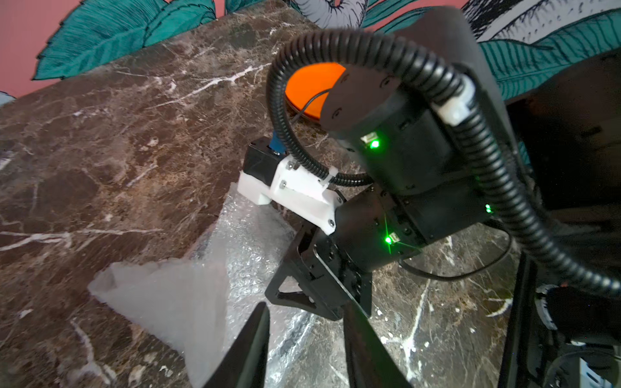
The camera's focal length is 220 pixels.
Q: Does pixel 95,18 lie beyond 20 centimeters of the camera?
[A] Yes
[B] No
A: A
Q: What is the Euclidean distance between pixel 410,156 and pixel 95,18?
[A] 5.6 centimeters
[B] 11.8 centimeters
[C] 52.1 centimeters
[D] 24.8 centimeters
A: C
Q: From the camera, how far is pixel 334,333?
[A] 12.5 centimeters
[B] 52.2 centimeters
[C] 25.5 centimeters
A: C
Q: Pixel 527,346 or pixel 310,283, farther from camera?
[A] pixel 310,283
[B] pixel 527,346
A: B
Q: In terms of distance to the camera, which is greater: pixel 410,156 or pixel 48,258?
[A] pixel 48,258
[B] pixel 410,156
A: A
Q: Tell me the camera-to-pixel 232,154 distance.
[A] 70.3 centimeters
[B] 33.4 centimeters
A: B
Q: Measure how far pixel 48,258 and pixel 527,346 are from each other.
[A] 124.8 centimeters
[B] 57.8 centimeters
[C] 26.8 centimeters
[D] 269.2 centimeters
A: B
